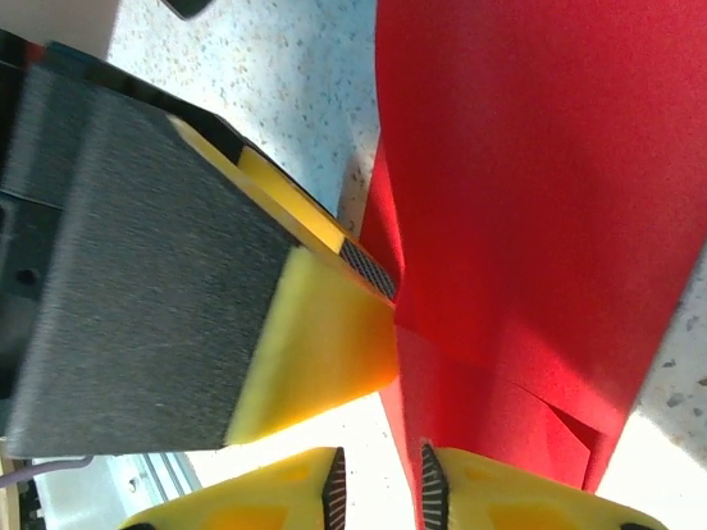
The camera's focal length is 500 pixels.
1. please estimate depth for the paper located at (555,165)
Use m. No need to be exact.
0.11
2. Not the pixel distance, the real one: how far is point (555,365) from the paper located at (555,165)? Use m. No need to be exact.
0.05
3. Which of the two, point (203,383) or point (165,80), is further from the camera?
point (165,80)
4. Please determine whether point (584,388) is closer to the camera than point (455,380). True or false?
True
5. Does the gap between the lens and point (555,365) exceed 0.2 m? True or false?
False
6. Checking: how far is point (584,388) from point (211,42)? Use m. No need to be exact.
0.22
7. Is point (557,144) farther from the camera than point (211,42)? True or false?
False
